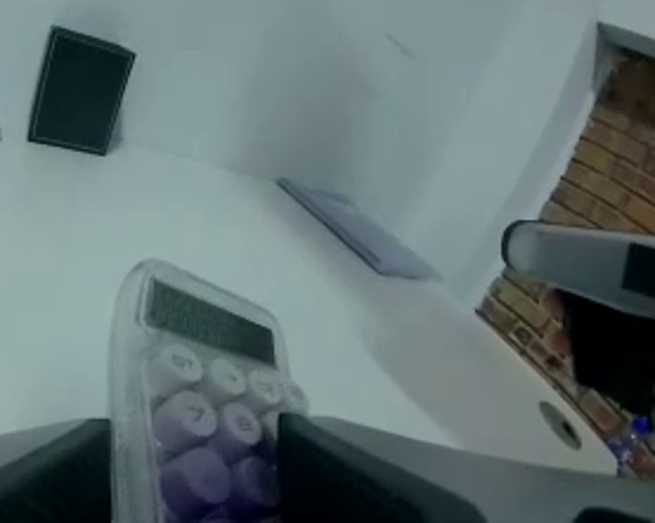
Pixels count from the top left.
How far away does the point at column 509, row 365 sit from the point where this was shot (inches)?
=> Approx. 19.1 inches.
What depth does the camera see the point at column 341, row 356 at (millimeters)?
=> Approx. 283 millimeters.
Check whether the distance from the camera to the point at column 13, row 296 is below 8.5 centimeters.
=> Nope.
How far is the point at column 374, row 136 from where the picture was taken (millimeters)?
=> Approx. 715 millimeters.
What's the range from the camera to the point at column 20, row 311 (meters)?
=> Approx. 0.138 meters.
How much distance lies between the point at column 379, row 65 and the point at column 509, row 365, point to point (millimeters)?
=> Approx. 527 millimeters.
